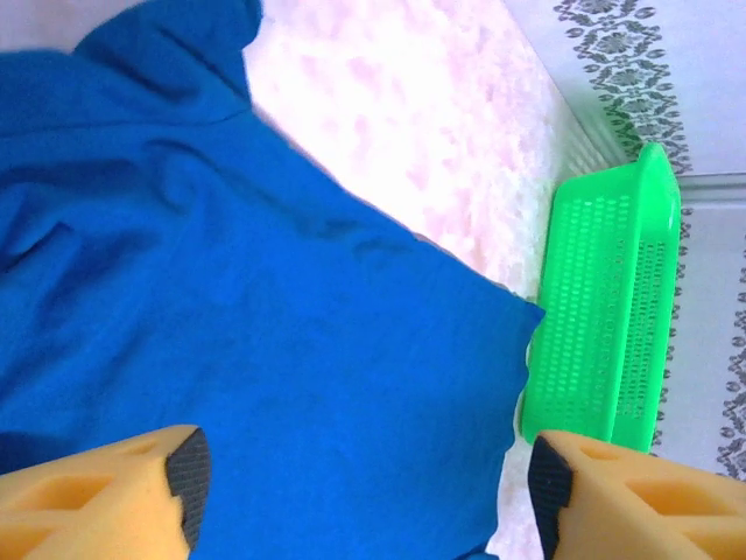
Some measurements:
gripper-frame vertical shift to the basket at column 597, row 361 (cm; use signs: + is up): -19.4
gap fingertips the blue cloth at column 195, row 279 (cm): 13.5
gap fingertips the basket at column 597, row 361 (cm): 42.6
